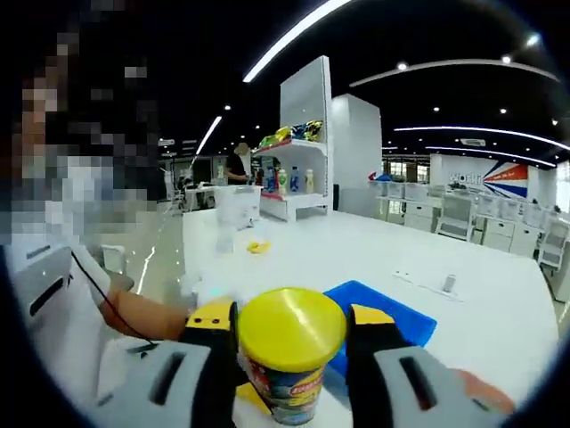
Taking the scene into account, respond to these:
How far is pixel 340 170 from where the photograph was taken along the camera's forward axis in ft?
9.611

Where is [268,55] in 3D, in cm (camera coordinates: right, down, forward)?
(-30.9, -186.6, 160.5)

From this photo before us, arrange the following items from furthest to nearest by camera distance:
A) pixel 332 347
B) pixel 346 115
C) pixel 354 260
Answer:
pixel 346 115, pixel 354 260, pixel 332 347

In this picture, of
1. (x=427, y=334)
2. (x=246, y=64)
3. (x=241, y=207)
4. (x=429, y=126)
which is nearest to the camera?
(x=427, y=334)

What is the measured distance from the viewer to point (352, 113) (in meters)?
2.732

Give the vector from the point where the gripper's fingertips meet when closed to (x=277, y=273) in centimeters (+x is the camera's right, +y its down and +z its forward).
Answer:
(-6.8, 13.6, 45.9)

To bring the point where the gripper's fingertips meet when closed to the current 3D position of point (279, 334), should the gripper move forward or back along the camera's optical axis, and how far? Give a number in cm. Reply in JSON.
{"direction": "back", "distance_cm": 5.0}

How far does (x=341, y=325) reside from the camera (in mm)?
86

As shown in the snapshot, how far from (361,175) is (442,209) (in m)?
1.485

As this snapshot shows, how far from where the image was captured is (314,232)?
1.008 meters

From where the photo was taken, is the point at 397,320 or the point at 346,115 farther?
the point at 346,115

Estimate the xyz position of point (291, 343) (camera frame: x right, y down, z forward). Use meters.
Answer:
(-0.001, 0.061, 0.073)

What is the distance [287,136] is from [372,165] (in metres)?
2.449

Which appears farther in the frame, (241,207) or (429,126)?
(429,126)

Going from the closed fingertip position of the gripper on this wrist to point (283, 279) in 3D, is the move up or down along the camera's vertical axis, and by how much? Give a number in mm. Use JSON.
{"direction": "down", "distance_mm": 144}

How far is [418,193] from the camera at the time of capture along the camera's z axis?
2183 millimetres

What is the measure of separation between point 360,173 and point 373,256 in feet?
8.325

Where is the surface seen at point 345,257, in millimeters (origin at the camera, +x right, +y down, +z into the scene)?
(193, 165, 689)

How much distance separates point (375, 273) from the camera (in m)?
0.554

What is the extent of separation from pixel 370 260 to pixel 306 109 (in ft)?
4.296

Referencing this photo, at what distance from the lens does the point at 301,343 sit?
0.073 meters

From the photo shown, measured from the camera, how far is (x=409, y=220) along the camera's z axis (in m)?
2.219

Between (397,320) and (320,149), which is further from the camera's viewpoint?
(320,149)

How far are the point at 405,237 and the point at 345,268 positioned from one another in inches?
19.61

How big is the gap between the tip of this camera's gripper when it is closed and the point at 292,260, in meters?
0.560

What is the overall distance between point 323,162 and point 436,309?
1.177 m

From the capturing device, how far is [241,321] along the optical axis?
0.284 feet
